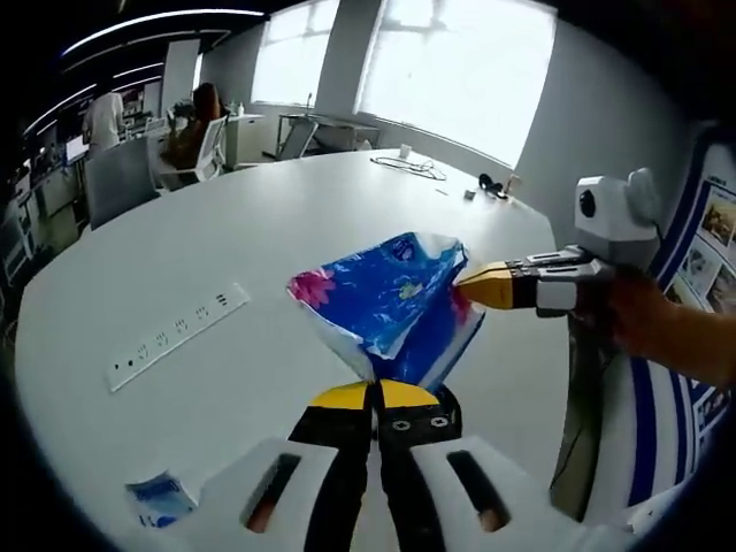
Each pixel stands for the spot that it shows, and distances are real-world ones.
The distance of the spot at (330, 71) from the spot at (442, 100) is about 4.6ft.
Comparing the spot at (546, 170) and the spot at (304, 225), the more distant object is the spot at (546, 170).
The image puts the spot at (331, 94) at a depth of 7.2ft.
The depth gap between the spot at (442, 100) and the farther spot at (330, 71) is 1.1ft.
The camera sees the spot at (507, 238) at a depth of 2.5ft.
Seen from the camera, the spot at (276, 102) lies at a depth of 9.0ft.
